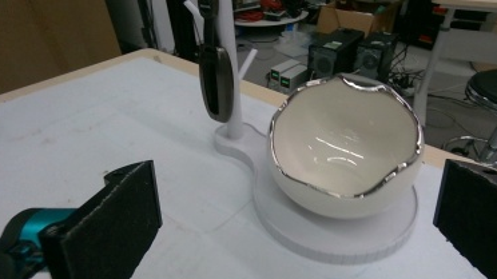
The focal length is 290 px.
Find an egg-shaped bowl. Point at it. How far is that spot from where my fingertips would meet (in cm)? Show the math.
Where the fingertips would meet: pixel (288, 176), depth ≈ 11.2 cm
Egg-shaped bowl: pixel (345, 136), depth ≈ 30.5 cm
Forward = object depth - fingertip depth = 30.5 - 11.2 = 19.3 cm
Right of the fingertips ≈ 7.5 cm
Down from the fingertips ≈ -3.1 cm
Straight-line distance = sqrt(forward^2 + right^2 + down^2) = sqrt(19.3^2 + 7.5^2 + (-3.1)^2) = 20.9 cm
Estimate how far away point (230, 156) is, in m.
0.36
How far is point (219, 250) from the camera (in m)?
0.26
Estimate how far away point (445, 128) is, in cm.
152.6
